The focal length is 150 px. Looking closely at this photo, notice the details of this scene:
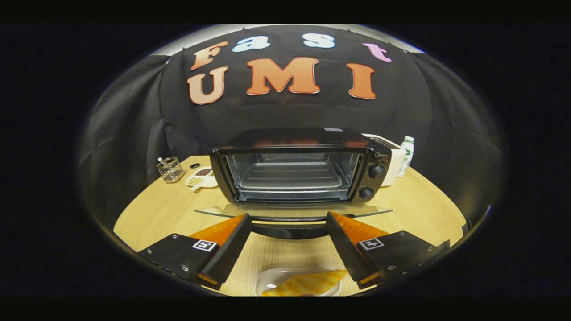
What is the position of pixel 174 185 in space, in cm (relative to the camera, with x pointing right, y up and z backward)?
(-43.9, -8.3, -42.7)

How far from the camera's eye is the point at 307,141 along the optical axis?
0.275m

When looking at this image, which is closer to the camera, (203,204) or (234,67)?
(203,204)

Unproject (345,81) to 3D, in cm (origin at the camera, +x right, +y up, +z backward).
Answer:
(30.2, 53.0, -62.1)

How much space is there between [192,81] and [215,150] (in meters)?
0.877

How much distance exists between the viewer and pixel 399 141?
75.9 centimetres

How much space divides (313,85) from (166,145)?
45.53 inches

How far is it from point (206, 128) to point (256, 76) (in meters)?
0.484

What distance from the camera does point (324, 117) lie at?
0.744 m

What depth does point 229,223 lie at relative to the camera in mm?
123

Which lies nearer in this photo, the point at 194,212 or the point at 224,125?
the point at 194,212

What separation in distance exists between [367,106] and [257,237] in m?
0.868

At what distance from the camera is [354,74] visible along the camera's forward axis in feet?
1.935

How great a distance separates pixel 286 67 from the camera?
23.80 inches

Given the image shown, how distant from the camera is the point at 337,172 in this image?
369 mm

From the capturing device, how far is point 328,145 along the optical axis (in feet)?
0.832

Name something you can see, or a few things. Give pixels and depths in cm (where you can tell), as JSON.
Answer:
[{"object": "dish", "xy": [267, 281]}, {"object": "oven", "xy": [296, 172], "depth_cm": 38.7}, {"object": "food", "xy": [305, 283]}, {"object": "table", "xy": [169, 209], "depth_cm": 30.2}]
